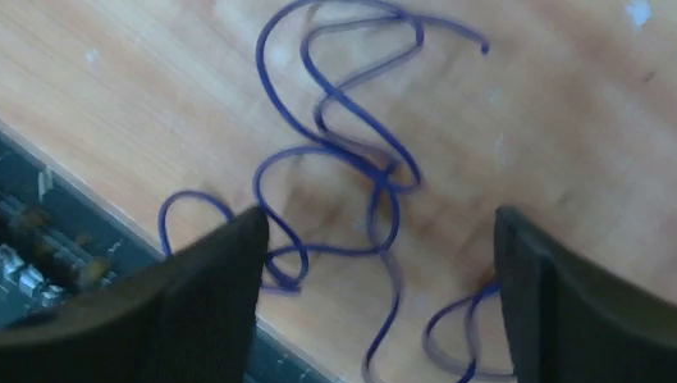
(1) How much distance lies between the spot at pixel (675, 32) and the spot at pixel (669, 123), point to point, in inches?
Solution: About 0.9 inches.
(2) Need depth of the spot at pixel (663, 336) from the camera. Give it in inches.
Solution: Roughly 2.4 inches from the viewpoint.
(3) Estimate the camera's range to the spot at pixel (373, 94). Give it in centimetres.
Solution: It's 14.9 centimetres away.
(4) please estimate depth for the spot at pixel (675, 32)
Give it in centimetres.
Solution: The depth is 12.4 centimetres.
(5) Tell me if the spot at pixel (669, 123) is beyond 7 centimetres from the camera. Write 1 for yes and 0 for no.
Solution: 1
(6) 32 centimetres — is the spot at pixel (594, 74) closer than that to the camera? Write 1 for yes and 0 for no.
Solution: 1
